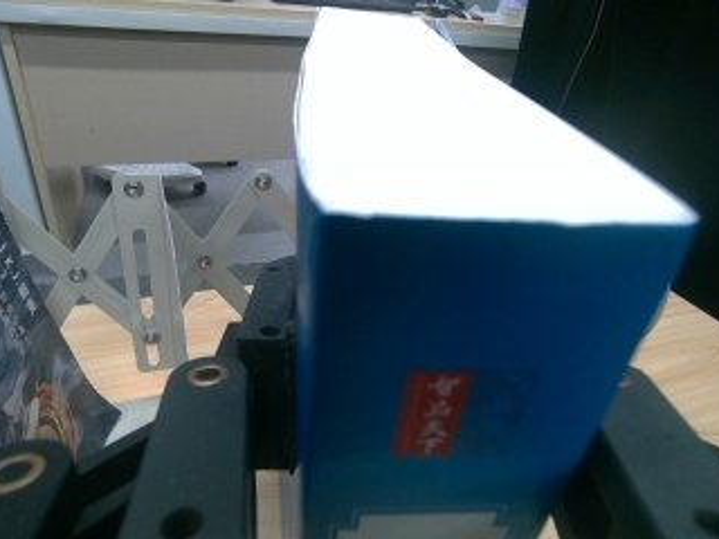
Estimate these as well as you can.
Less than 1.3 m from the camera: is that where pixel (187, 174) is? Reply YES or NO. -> NO.
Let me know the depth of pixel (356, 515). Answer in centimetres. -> 6.8 cm.
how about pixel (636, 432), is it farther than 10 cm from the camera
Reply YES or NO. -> NO.
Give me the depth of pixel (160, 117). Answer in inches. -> 51.6 in.
